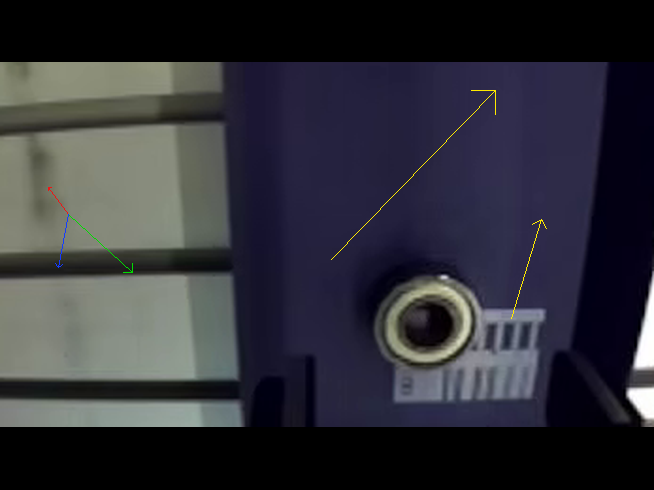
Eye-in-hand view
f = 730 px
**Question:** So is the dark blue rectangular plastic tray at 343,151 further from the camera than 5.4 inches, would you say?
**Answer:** yes

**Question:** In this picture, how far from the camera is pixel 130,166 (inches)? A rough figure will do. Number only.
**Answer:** 9

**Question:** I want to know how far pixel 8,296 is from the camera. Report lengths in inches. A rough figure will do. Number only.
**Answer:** 9

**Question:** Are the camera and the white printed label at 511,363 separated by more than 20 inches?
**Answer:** no

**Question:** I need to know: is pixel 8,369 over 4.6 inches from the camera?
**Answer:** yes

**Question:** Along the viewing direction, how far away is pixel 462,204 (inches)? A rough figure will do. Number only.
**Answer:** 9

